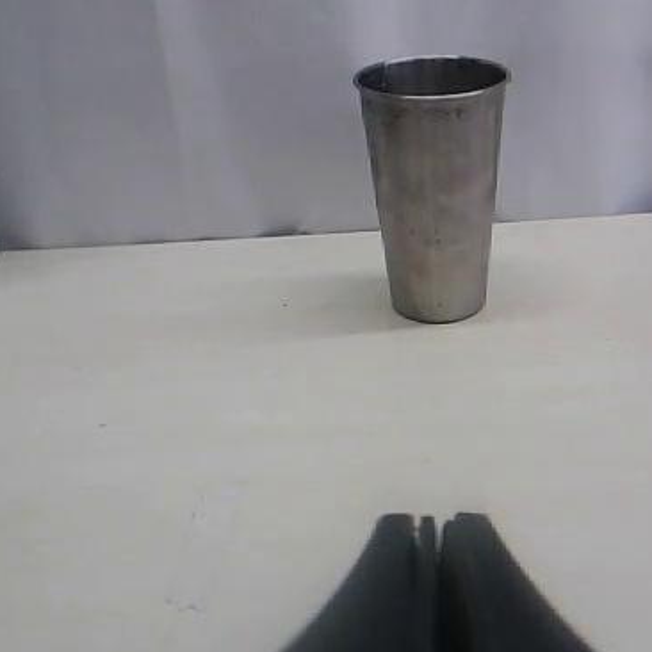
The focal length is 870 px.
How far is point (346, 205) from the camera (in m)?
0.67
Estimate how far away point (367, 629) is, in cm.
8.3
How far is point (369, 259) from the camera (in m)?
0.63
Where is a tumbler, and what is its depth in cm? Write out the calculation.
Pixel: (433, 182)
Edge pixels: (428, 57), (472, 315)
Span in pixels = sqrt((472 - 428)^2 + (315 - 57)^2) = 262 px
Real span ≈ 15.8 cm
Distance from the camera = focal length * real span / span in pixels = 870 * 15.8 / 262 = 52.5 cm
